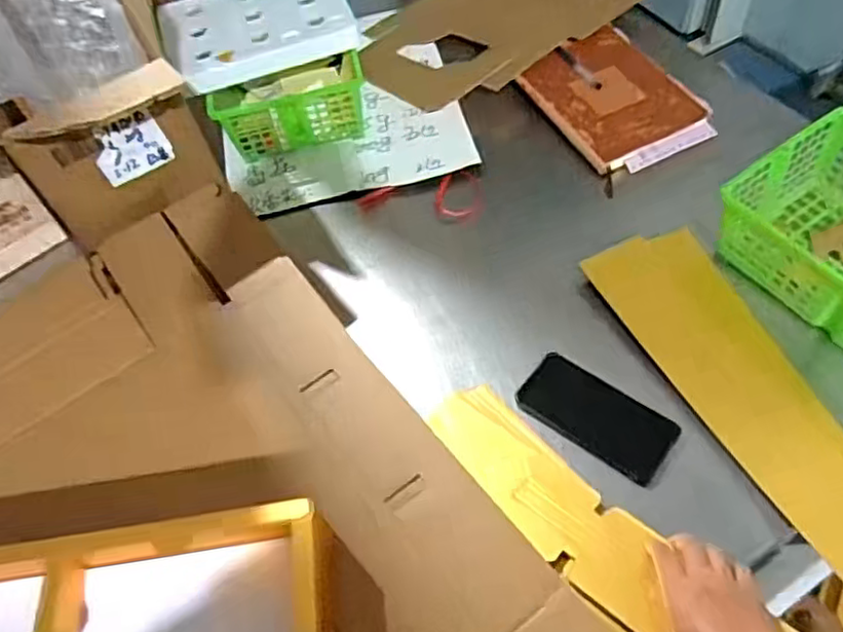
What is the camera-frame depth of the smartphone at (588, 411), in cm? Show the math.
Edges: (531, 373), (665, 459)
Physical size across the view ≈ 16.6 cm
Size in the image = √((665 − 531)² + (459 − 373)²) = 159 px
Focal length ≈ 680 px
Depth = focal length × physical size ÷ size in the image = 680 × 16.6 ÷ 159 = 71.0 cm
